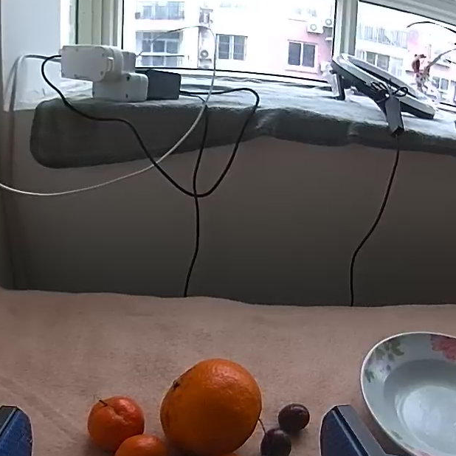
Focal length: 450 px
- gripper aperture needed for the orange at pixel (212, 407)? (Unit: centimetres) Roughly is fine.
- 6 centimetres
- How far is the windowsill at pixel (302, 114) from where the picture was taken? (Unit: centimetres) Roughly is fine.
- 54 centimetres
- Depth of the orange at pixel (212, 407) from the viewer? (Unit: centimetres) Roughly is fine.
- 29 centimetres
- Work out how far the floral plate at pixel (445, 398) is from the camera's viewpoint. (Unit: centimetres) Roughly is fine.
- 35 centimetres
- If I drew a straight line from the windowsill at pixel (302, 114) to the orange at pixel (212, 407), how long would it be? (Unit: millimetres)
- 418 millimetres
